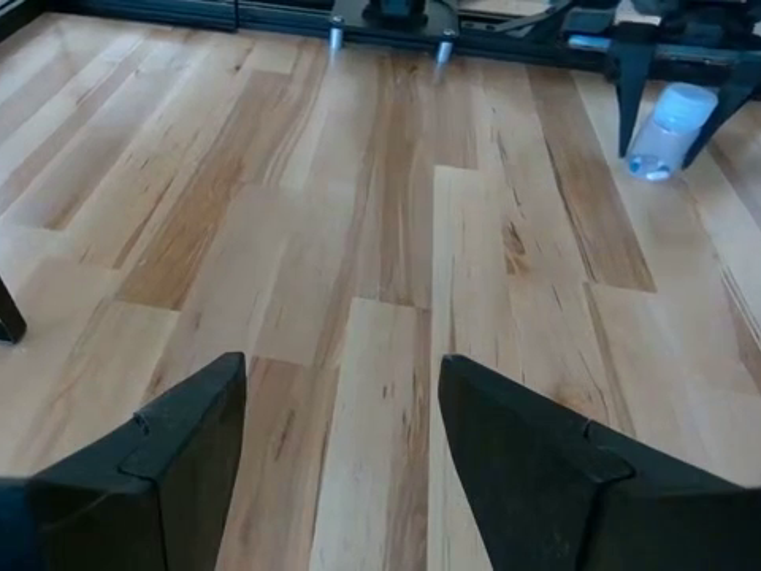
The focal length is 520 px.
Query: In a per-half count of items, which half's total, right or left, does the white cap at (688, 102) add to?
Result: right
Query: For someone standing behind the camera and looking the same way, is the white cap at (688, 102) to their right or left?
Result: right
